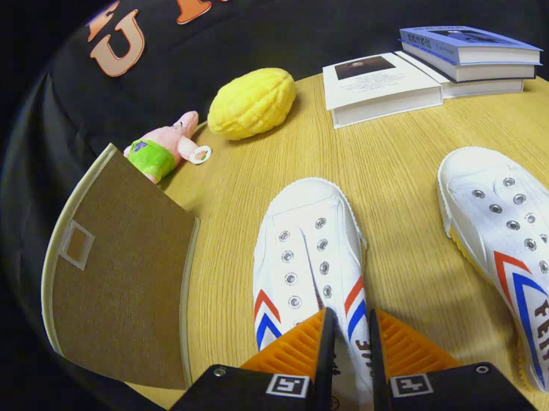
What's the distance between pixel 495,122 and the pink plush toy @ 164,149?
1: 23.3 inches
2: 8.6 inches
3: 38.3 inches
4: 14.2 inches
1: 23.3 inches
What depth does the camera see the yellow lemon-shaped toy @ 252,104 at?
1: 46.8 inches
2: 14.3 inches
3: 25.8 inches
2: 14.3 inches
What's the z-distance of the wooden table @ 406,159 from the camera?
1: 5.5 inches
2: 9.0 inches
2: 9.0 inches
Which is closest to the camera between pixel 383,304 and the pink plush toy @ 164,149?
1: pixel 383,304
2: the pink plush toy @ 164,149
1: pixel 383,304
